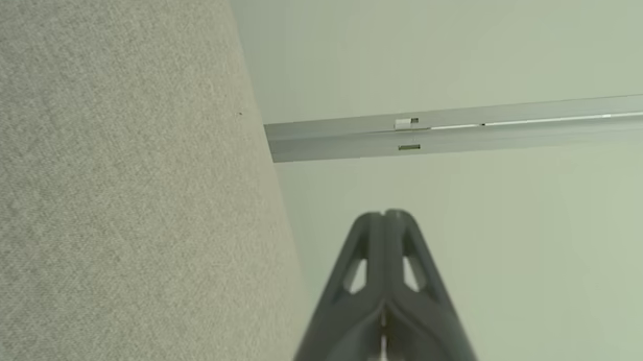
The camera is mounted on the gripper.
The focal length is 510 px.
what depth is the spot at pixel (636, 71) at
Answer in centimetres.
67.4
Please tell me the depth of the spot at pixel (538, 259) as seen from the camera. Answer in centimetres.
86.8
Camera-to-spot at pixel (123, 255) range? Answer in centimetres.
24.3
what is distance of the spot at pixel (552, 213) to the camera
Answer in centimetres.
81.8
